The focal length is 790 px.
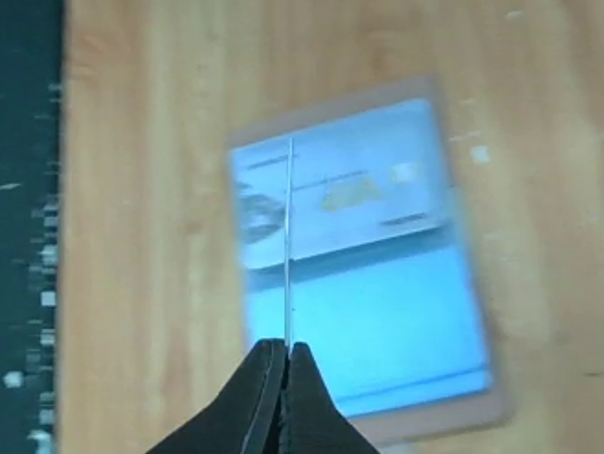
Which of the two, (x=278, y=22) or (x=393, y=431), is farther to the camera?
(x=278, y=22)

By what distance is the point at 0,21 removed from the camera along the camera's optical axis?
18.31 inches

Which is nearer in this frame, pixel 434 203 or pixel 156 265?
pixel 434 203

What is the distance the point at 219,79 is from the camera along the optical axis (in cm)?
40.5

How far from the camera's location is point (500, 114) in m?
0.351

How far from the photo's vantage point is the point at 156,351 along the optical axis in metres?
0.365

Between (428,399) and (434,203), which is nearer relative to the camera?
(428,399)

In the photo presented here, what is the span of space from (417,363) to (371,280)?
1.58 inches

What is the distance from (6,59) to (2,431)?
0.686 ft

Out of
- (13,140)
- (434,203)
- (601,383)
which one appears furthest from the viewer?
(13,140)

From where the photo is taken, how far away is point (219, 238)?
0.375 m

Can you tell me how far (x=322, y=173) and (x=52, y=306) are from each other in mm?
151

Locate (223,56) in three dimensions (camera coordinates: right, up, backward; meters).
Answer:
(-0.040, 0.087, -0.410)

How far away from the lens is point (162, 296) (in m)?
0.374

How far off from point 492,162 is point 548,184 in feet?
0.084

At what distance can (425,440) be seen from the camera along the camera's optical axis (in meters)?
0.313

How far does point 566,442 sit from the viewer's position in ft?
0.977

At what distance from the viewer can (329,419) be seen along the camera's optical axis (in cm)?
10.3

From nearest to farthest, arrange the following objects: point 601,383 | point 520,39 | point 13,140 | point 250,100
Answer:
point 601,383
point 520,39
point 250,100
point 13,140

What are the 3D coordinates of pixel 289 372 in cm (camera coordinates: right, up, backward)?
(-0.2, -2.3, -12.6)

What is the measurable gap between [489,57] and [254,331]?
0.536 ft

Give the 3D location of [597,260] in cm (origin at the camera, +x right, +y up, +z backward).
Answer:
(12.0, -1.4, -31.7)

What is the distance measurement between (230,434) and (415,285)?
0.236 m
